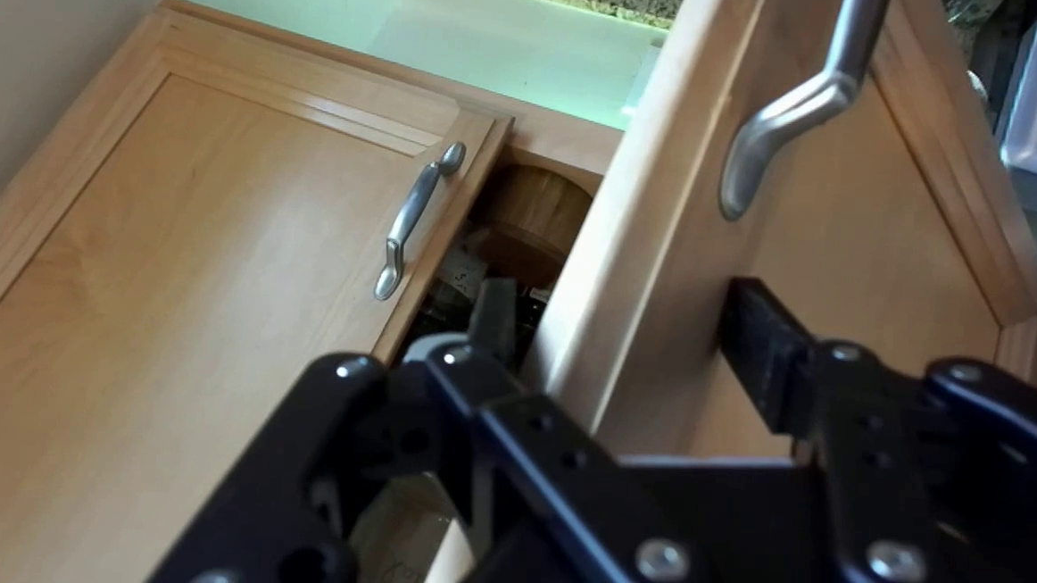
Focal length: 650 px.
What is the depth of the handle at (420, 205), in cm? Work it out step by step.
Physical size: about 12.3 cm
Opposite edges: (374, 296), (453, 143)
Apparent size = sqrt((453 - 374)^2 + (296 - 143)^2) = 172 px
Distance = focal length * physical size / apparent size = 650 * 12.3 / 172 = 46.5 cm
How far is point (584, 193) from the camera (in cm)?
51.5
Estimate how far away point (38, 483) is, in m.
0.422
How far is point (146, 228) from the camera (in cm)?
49.0
